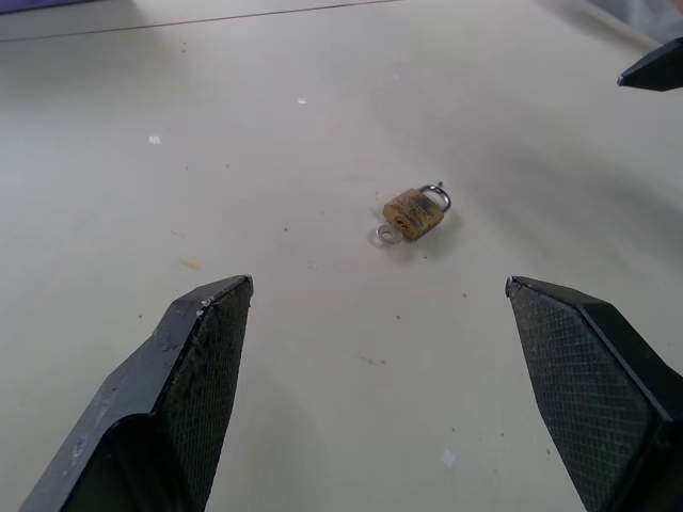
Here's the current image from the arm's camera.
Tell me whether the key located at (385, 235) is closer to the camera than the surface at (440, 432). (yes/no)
No

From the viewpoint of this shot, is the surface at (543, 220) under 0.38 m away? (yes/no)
Yes

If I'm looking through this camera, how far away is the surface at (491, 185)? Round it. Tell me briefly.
The surface at (491, 185) has a depth from the camera of 25 cm.

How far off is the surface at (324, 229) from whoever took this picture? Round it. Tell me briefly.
In camera coordinates, the surface at (324, 229) has a depth of 20 cm.

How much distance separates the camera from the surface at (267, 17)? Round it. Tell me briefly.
The distance from the camera to the surface at (267, 17) is 31 cm.

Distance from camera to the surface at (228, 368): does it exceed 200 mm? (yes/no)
No

